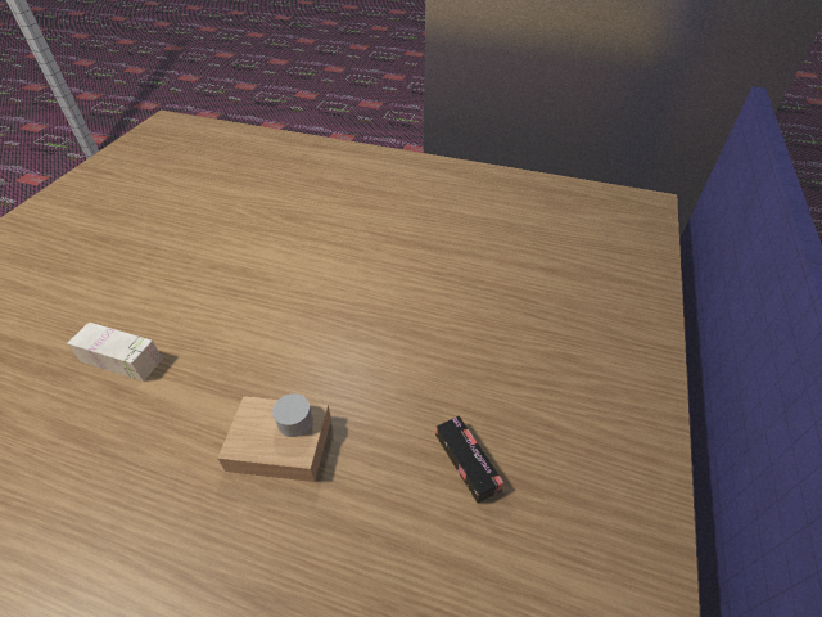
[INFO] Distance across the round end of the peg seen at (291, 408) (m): 0.041
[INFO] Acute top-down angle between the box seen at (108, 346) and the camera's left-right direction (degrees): 19
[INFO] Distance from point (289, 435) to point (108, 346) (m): 0.288
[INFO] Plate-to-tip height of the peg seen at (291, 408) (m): 0.026
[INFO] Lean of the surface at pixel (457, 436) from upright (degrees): 90
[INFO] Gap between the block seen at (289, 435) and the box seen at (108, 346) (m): 0.157
